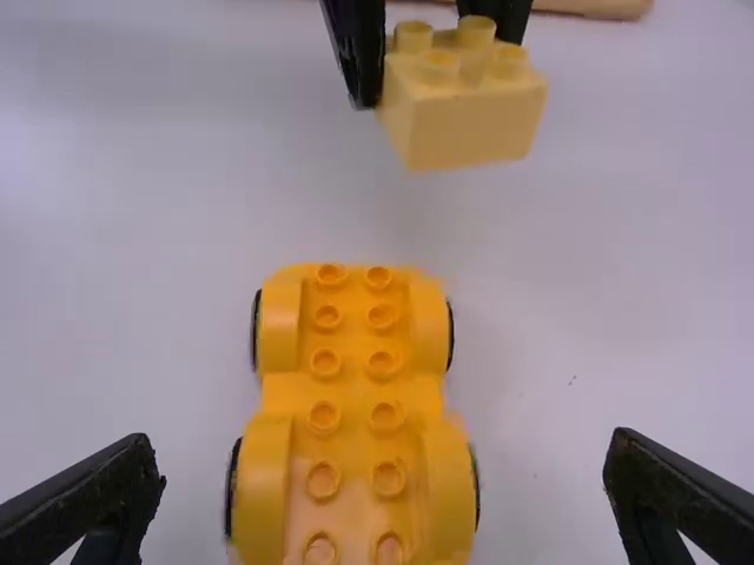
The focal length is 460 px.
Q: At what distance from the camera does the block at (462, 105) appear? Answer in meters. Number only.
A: 0.100
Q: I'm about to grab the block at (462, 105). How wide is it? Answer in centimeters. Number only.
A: 3.8
